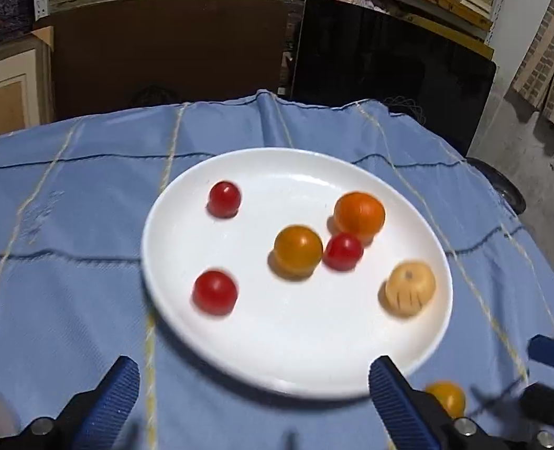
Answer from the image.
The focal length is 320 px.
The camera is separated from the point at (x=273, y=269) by 0.259 meters.
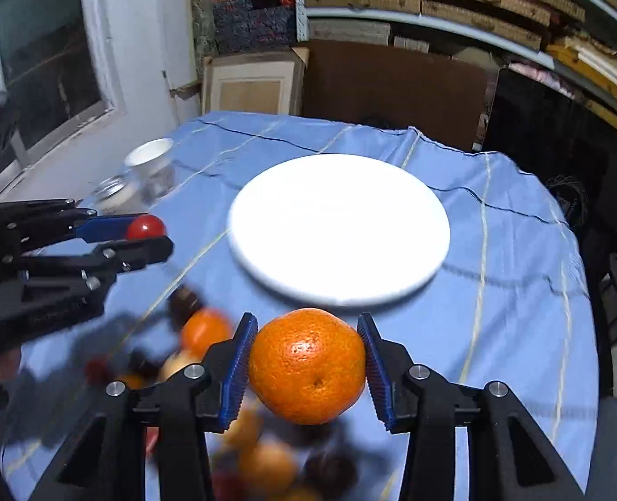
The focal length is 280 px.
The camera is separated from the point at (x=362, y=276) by 0.264 meters.
